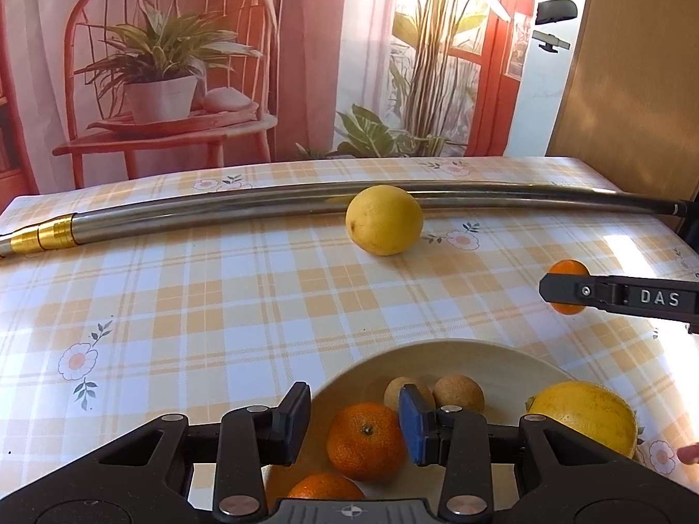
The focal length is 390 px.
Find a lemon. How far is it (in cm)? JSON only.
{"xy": [384, 220], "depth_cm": 27.6}
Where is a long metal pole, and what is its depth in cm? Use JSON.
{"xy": [257, 210], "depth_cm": 32.1}
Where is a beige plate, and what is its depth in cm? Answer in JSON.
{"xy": [463, 359], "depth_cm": 20.7}
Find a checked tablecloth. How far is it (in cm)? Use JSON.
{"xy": [179, 323], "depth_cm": 23.7}
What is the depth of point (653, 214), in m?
0.455
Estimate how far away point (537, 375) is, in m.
0.200
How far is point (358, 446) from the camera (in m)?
0.152
